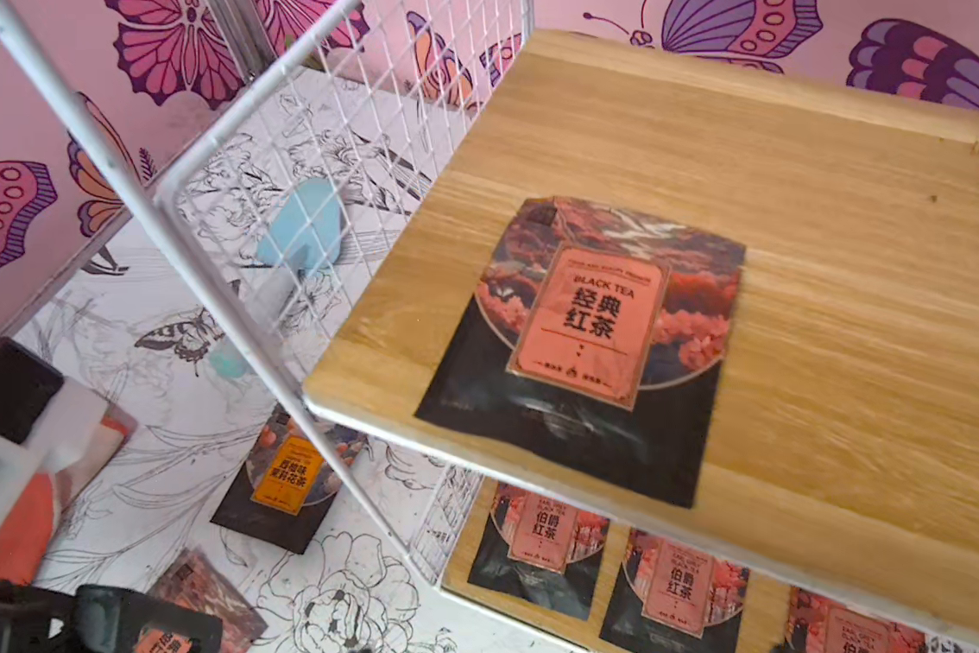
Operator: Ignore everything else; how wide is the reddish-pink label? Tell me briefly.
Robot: Something like 3.8 cm.
